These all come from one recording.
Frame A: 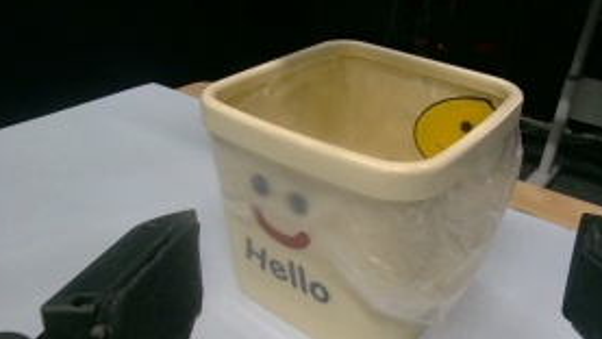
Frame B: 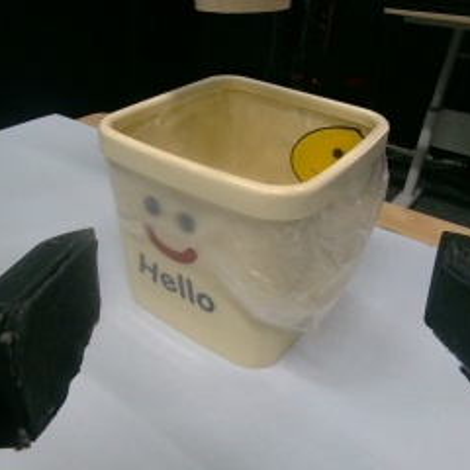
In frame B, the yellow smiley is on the right.
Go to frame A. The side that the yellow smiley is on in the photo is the right.
